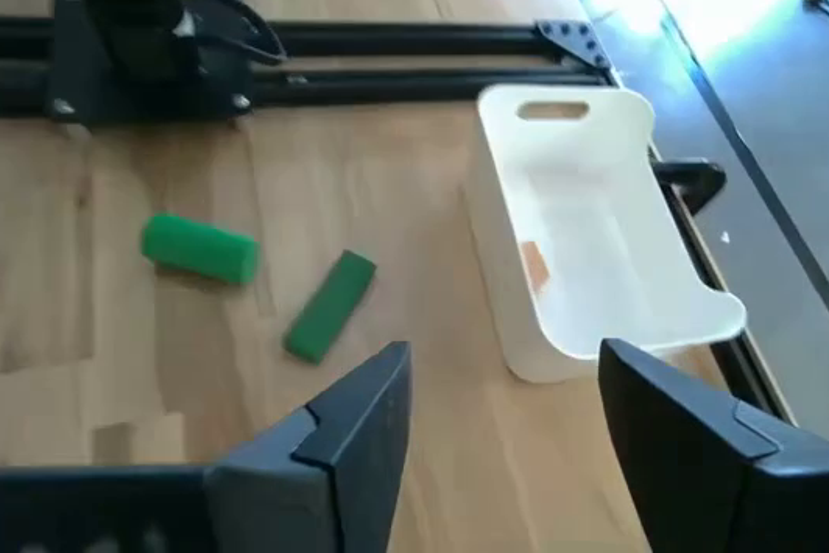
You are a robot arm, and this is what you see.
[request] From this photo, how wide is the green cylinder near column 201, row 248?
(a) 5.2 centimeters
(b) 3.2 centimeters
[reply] (b)
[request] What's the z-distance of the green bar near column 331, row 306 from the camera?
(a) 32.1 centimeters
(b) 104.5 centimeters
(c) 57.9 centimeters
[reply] (a)
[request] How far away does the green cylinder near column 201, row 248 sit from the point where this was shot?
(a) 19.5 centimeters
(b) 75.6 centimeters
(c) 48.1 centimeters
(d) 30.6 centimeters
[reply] (d)
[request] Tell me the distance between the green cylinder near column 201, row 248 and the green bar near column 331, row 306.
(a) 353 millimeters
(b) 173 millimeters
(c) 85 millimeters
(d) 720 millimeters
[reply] (c)
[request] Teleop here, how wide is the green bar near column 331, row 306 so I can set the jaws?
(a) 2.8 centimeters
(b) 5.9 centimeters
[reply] (a)
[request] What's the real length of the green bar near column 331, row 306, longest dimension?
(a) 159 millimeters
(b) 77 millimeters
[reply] (b)
